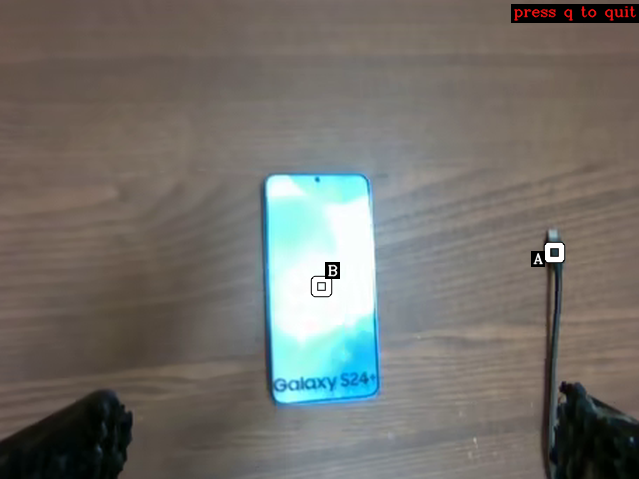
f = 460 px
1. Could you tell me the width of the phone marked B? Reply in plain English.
I'd put it at 7.7 cm.
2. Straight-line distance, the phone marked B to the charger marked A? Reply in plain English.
18.5 cm
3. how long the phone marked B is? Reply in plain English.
It measures roughly 15.8 cm.
